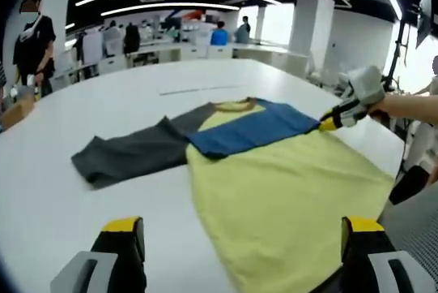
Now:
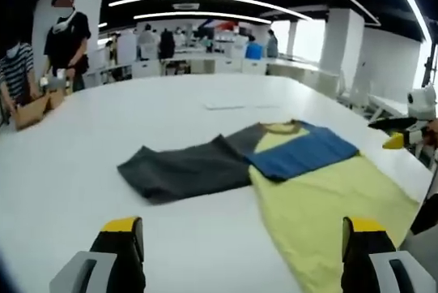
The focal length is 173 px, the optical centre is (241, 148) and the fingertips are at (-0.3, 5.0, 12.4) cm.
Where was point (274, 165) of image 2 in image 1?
[213, 142]
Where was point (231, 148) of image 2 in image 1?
[174, 128]
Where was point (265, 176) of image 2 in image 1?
[202, 153]
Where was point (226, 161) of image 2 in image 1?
[167, 141]
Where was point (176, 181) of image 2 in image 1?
[118, 165]
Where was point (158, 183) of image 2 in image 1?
[102, 169]
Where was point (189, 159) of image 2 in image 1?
[133, 143]
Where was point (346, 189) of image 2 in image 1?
[302, 165]
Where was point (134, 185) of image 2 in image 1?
[83, 173]
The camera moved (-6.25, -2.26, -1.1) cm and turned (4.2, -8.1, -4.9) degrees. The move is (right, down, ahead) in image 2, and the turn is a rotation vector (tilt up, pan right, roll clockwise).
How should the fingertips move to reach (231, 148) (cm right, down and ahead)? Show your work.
In image 1: (174, 128)
Lens distortion: too large to triangulate
Depth ~ 34.2 cm
Right of the camera ~ -1.8 cm
Down from the camera ~ 0.0 cm
Offset = (right, down, depth) - fingertips = (-1.8, 0.0, 34.2) - (-0.3, 5.0, 12.4) = (-1.5, -5.0, 21.8) cm
Would the fingertips close on that exact spot? no
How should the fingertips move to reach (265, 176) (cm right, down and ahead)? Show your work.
In image 1: (202, 153)
Lens distortion: small
Corrected for the turn = (202, 153) rotated by (-4.2, 8.1, 4.9) degrees = (226, 163)
Shift in x = 226 - 265 = -39 px
Pixels from centre = 226 - 241 = -15 px
Depth = (focal length * move right - pixels from centre * move ahead) / shift = (173 * (-6.25) - (-15) * (-1.1)) / (-39) = (-1081.25 - 16.5) / (-39) = -1097.75 / (-39) = 28.1 cm
Right of the camera ~ 4.1 cm
Down from the camera ~ 4.7 cm
Offset = (right, down, depth) - fingertips = (4.1, 4.7, 28.1) - (-0.3, 5.0, 12.4) = (4.4, -0.3, 15.7) cm
Would the fingertips close on that exact spot? no
